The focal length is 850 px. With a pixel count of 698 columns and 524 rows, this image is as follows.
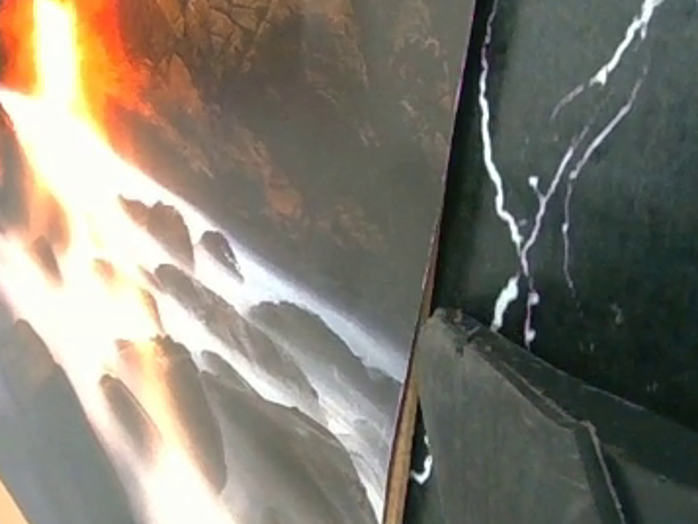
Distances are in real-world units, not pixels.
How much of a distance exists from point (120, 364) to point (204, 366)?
5.0 cm

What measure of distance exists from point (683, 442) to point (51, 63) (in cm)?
21.0

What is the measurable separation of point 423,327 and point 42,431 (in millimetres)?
222

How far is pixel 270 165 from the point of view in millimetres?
180

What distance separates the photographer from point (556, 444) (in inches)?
3.75

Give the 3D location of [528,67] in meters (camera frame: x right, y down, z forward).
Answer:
(0.026, -0.029, 0.131)

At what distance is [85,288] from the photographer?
0.862ft

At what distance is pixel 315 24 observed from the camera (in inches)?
6.30

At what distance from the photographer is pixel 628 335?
0.429 ft

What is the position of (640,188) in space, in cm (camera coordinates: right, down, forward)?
(3.9, -1.0, 12.4)

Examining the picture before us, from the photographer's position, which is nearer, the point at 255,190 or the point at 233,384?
the point at 255,190

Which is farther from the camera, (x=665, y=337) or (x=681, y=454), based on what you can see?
(x=665, y=337)

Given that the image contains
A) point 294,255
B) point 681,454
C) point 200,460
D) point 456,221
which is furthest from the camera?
point 200,460

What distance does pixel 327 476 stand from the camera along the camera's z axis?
191 millimetres

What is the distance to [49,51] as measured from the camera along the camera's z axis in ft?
0.801

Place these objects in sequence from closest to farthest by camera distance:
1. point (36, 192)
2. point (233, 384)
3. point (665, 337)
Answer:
point (665, 337) < point (233, 384) < point (36, 192)

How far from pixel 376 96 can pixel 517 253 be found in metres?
0.038

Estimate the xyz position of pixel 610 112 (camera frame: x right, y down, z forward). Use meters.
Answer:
(0.036, -0.021, 0.124)

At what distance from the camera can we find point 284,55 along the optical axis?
16.9cm

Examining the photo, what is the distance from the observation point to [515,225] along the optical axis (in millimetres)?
140

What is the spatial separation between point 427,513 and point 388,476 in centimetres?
1.0

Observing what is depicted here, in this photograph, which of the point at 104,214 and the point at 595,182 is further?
the point at 104,214

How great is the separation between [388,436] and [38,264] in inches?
6.59
